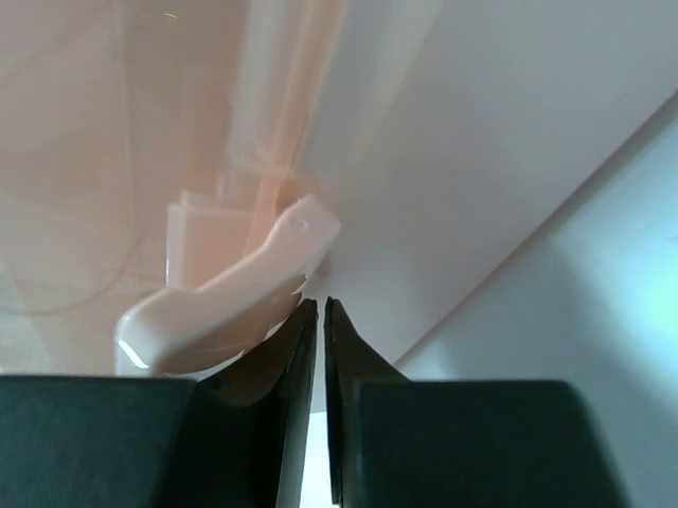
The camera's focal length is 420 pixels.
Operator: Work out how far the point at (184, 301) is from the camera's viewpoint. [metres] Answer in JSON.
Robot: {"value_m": 0.087}
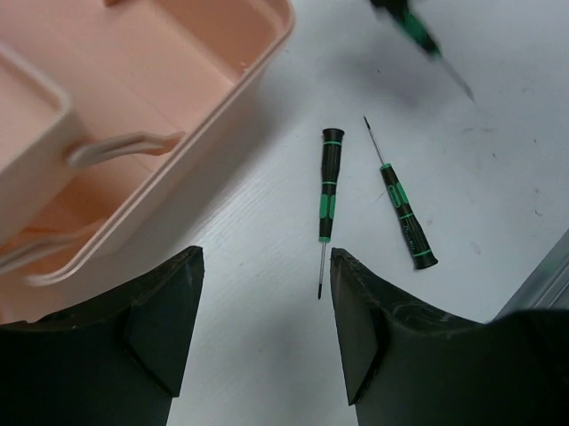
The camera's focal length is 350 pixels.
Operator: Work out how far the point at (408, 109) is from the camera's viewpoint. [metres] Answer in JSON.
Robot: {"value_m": 0.335}
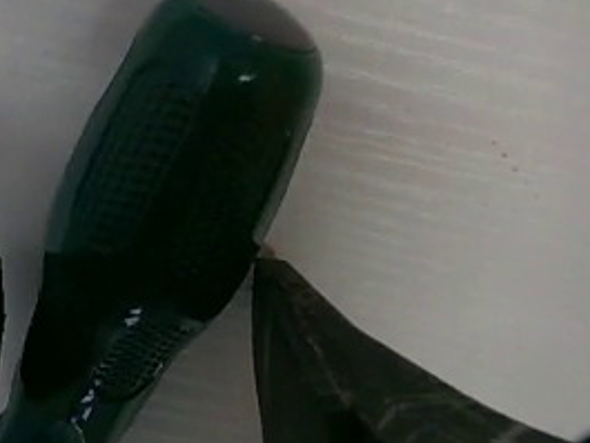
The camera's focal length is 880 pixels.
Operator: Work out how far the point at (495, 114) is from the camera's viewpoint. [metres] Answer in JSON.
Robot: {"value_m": 0.141}
